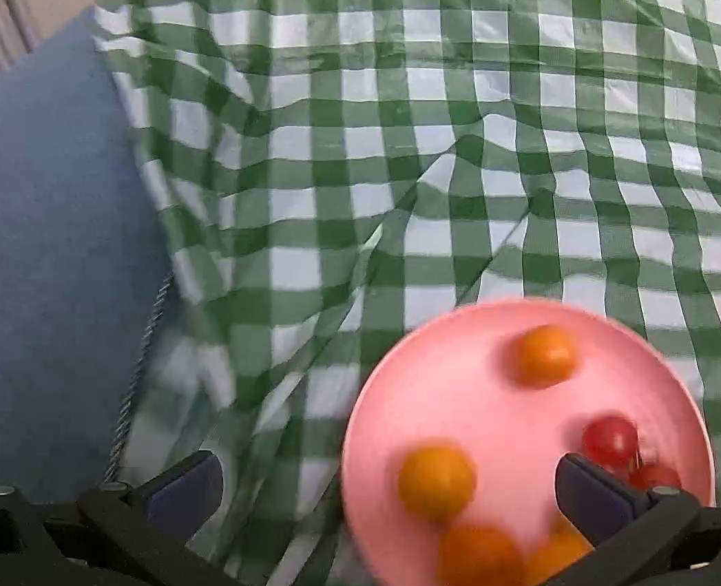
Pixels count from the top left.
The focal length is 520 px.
Has pixel (x=194, y=337) got more than 6 inches of space between it and the camera?
A. No B. Yes
=> B
Ranking pixel (x=566, y=164) and pixel (x=527, y=339) by distance from the camera, which comes out farther?
A. pixel (x=527, y=339) B. pixel (x=566, y=164)
=> B
Please give distance of pixel (x=81, y=186) from pixel (x=566, y=164).
A. 14.2 inches B. 22.5 inches
=> A
Where along the depth axis is pixel (x=180, y=10), counting from the camera?
A. 13.7 inches B. 9.1 inches
=> A
Find the distance between pixel (x=81, y=186) and the camera.
A. 9.4 inches B. 13.8 inches
=> A
is the camera less than 5.6 inches away from pixel (x=708, y=311)
A. No B. Yes
=> A
